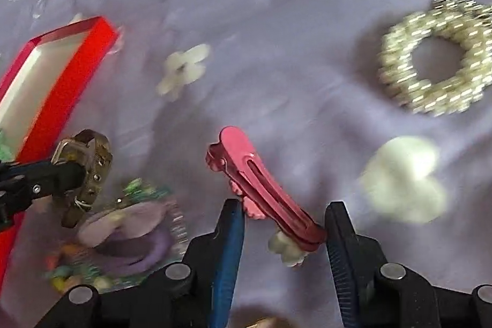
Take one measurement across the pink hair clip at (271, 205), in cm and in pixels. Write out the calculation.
Real size ~ 5.6 cm
Edges: (218, 141), (310, 252)
Apparent size = sqrt((310 - 218)**2 + (252 - 141)**2) = 144 px
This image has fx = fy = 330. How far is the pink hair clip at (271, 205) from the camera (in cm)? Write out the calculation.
Depth = focal length * real size / apparent size = 330 * 5.6 / 144 = 12.8 cm
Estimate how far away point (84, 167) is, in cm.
18.2
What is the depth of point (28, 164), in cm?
17.2
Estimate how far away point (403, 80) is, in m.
0.14
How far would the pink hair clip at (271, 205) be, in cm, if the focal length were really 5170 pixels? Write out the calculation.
Depth = focal length * real size / apparent size = 5170 * 5.6 / 144 = 201.1 cm
